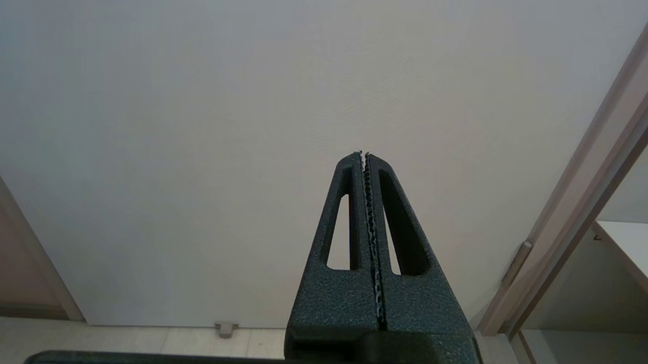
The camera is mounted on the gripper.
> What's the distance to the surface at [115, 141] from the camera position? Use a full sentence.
The surface at [115, 141] appears at a camera distance of 0.532 m.
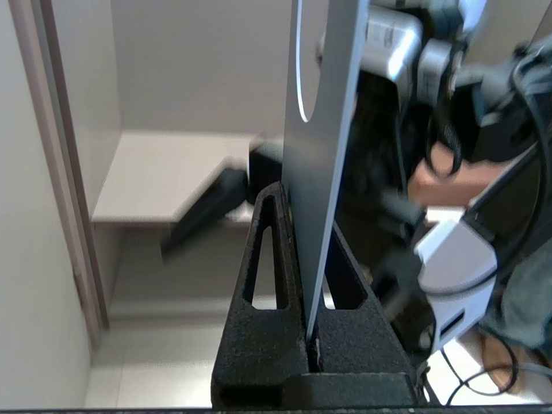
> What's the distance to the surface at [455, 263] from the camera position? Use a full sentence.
The surface at [455, 263] appears at a camera distance of 0.394 m.
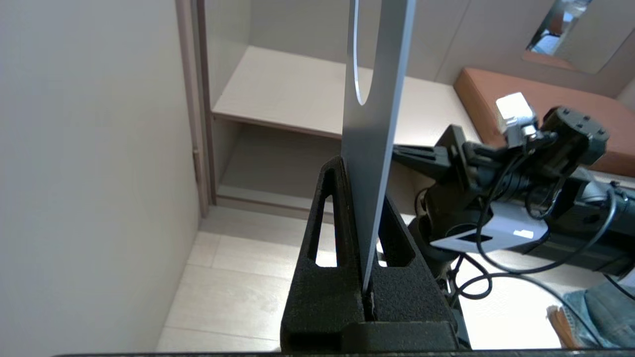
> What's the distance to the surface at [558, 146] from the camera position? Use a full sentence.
The surface at [558, 146] appears at a camera distance of 0.305 m.
